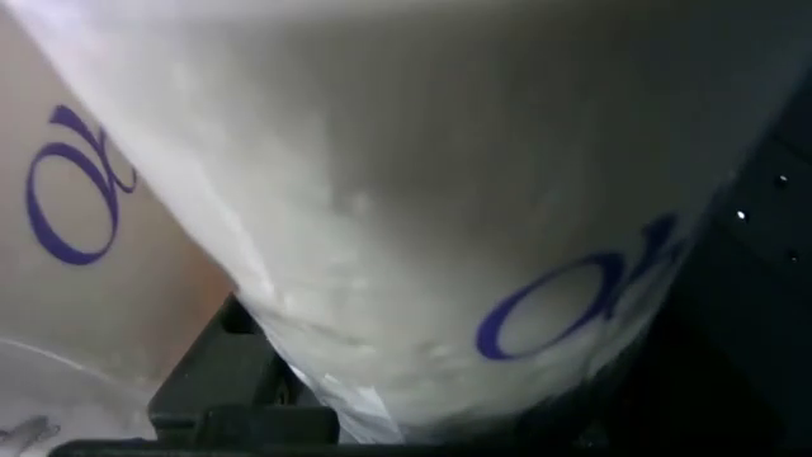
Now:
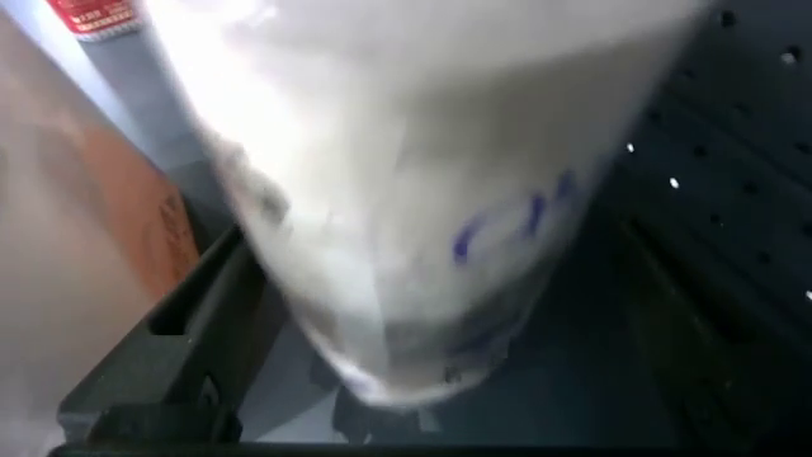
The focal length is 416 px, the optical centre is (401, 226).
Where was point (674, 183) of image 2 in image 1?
[742, 218]
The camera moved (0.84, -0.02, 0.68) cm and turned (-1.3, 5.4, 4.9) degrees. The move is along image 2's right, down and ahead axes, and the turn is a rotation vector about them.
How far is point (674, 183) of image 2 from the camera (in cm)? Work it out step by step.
Match in image 1: (742, 218)
Lens distortion: small
With the camera's turn undone = (742, 218) rotated by (1.3, -5.4, -4.9) degrees = (679, 184)
Shift in x = 679 - 674 = 5 px, too small to triangulate
Depth by eye ≈ 20.8 cm
